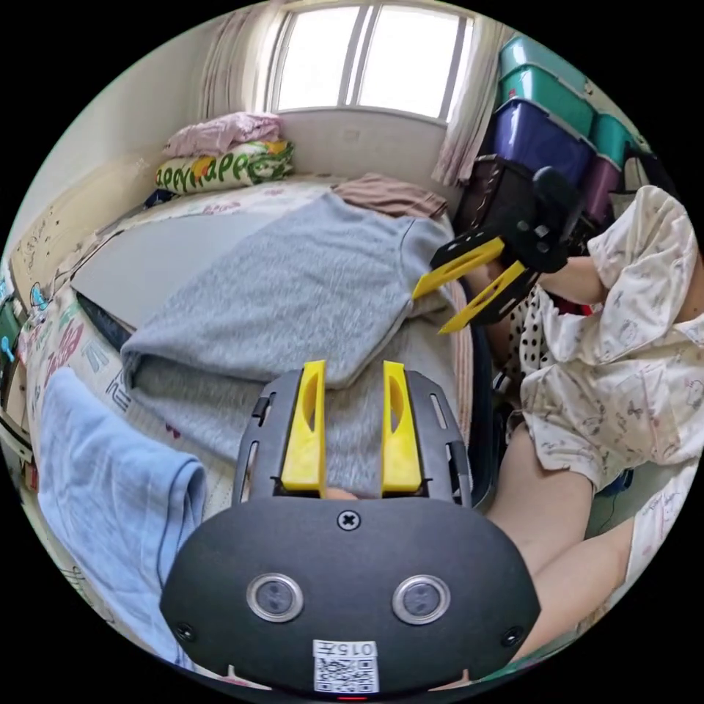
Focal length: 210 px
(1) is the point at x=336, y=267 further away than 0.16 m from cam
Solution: Yep.
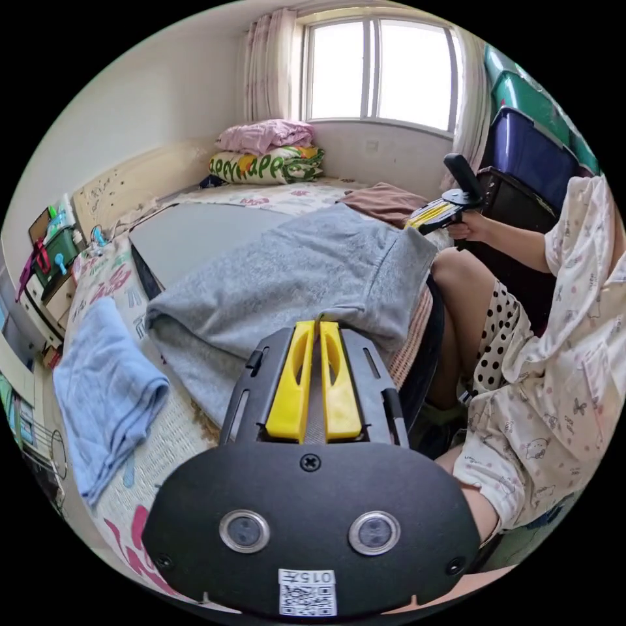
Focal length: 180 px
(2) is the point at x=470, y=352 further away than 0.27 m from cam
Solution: Yep.
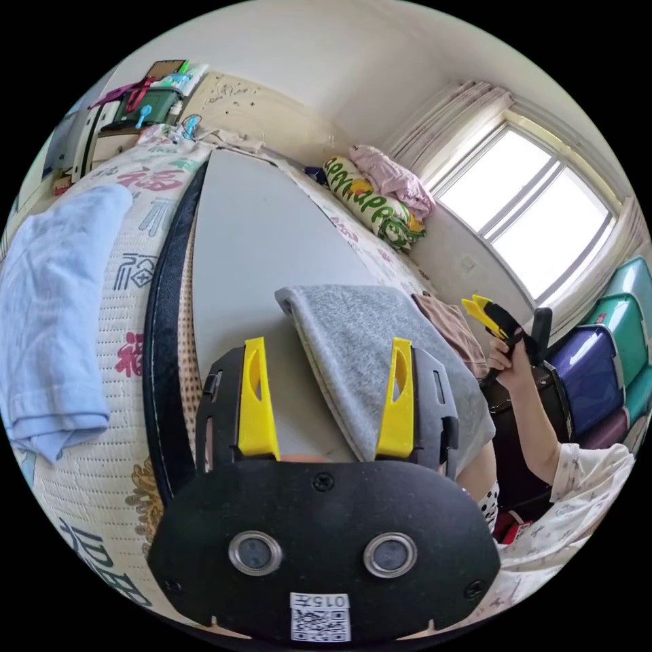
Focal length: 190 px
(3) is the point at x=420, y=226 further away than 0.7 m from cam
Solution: Yep.
